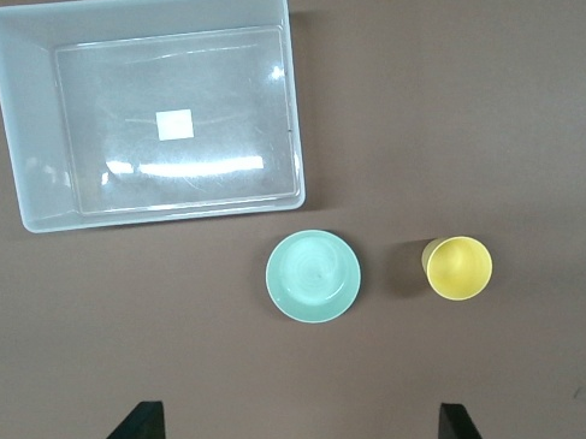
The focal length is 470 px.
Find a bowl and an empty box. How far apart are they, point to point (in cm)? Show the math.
Bowl: at (313, 277), depth ≈ 62.9 cm
Empty box: at (15, 106), depth ≈ 51.5 cm
Difference in the image plane ≈ 38.3 cm
Depth difference = 62.9 - 51.5 = 11.4 cm
Straight-line distance = sqrt(difference in the image plane^2 + depth difference^2) = sqrt(38.3^2 + 11.4^2) = 40.0 cm
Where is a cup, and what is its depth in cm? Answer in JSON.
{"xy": [459, 267], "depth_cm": 61.5}
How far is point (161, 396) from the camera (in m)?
0.65
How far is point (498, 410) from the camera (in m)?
0.66
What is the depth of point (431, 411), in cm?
66.3
